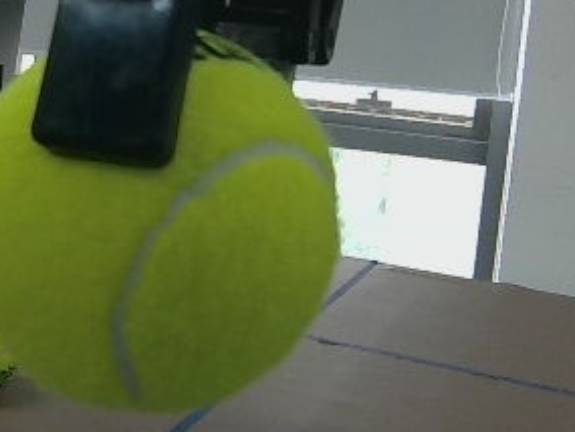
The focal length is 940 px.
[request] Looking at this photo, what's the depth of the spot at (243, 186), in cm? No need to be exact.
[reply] 14
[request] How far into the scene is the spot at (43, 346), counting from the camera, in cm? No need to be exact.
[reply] 14
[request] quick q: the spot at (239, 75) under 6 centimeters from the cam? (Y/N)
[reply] N
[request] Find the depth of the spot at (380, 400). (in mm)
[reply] 824
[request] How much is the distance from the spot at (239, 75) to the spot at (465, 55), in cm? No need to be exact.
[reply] 246
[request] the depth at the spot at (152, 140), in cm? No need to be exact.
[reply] 13
